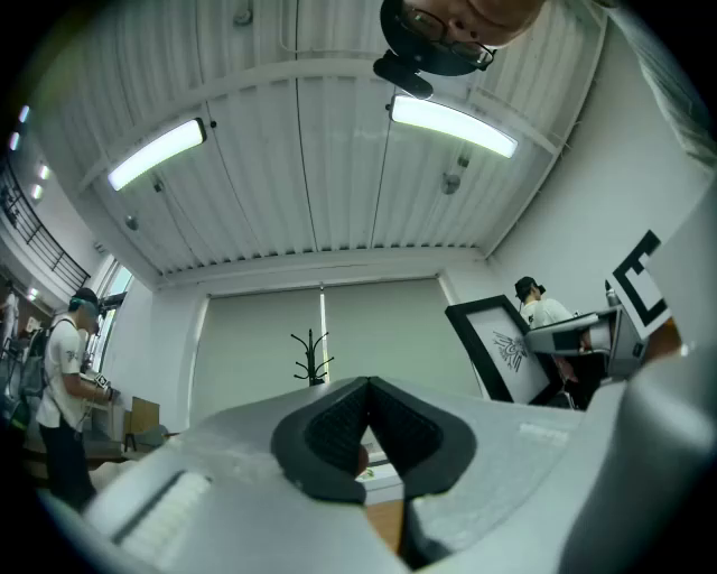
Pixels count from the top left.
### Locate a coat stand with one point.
312,357

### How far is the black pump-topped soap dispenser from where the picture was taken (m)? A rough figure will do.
not in frame

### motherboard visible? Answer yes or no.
no

